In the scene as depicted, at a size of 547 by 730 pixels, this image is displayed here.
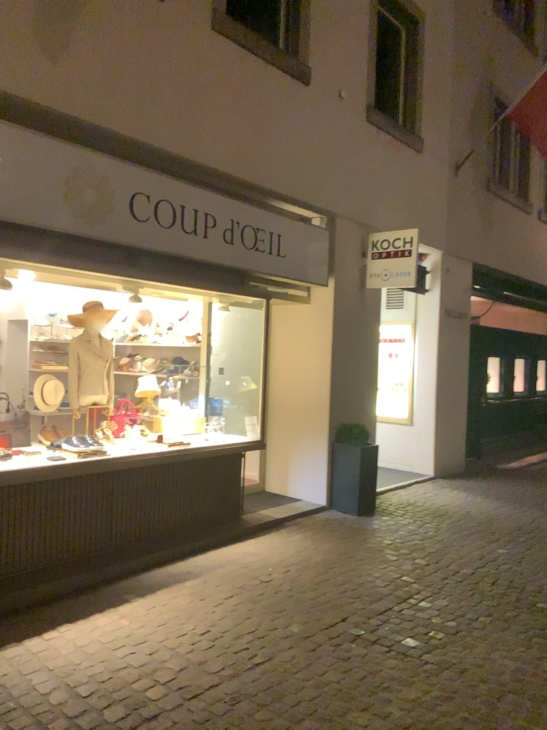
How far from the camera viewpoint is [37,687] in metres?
2.91

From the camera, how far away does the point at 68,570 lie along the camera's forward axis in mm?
4195

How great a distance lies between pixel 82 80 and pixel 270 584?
3.66m

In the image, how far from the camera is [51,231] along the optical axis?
13.0ft

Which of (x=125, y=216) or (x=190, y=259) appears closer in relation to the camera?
(x=125, y=216)

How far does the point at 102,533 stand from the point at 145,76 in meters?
3.41

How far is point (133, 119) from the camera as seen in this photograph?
171 inches

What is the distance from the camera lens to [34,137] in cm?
381

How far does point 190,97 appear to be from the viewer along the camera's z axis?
4.67 m

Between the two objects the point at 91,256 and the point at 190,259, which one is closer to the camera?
the point at 91,256

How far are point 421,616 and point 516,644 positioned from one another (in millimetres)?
586

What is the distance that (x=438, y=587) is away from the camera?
429cm

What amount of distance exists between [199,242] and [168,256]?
32 cm

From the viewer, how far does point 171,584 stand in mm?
4156

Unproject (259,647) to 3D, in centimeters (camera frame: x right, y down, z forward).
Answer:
(-7, 162, 337)

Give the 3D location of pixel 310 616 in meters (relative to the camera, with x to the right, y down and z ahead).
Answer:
(0.24, 1.62, 3.79)

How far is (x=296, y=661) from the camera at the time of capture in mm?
3227

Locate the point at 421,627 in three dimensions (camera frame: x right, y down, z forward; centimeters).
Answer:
(90, 163, 365)

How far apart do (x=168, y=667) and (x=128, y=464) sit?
179 cm

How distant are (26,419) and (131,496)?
104 cm
